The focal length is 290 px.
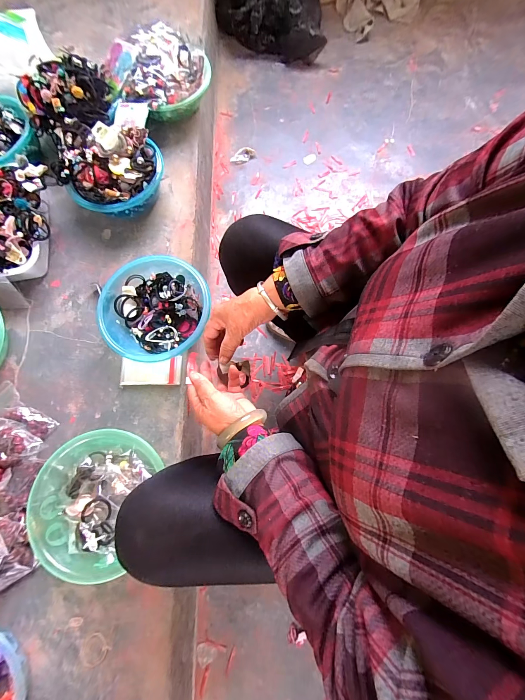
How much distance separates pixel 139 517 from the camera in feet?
1.062

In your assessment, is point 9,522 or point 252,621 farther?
point 252,621

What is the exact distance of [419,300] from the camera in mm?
203

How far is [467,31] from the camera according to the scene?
1.137 meters

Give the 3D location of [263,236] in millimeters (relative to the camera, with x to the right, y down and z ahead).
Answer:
(2, -175, 452)

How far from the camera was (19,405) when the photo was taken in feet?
1.954

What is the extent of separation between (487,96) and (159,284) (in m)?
1.336

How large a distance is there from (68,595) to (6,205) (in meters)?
0.765

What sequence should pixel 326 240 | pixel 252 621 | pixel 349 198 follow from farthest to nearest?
pixel 349 198, pixel 252 621, pixel 326 240

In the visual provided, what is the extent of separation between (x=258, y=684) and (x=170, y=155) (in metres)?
1.272

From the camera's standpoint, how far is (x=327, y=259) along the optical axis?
363mm

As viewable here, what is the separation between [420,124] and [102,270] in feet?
3.857

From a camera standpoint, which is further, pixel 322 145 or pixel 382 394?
pixel 322 145

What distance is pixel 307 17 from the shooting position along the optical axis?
3.321 feet

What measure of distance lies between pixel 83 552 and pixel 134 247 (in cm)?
63.6

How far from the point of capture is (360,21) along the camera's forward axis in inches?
45.57

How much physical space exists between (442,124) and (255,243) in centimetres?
107.2

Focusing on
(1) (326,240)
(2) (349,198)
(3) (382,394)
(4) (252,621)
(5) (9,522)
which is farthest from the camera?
(2) (349,198)

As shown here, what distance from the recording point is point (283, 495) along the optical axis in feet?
0.997

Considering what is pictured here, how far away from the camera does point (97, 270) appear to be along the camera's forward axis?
0.696 m

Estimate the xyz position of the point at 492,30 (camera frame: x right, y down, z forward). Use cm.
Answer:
(89.4, -124.0, 113.0)

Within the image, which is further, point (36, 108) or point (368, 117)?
point (368, 117)

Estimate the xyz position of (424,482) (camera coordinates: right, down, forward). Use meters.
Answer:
(0.093, 0.076, 0.167)
